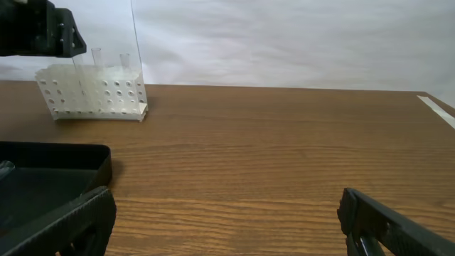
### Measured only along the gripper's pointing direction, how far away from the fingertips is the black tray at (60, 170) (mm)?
Estimated 165 mm.

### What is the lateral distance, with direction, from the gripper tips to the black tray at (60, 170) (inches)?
10.1 in left, more or less.

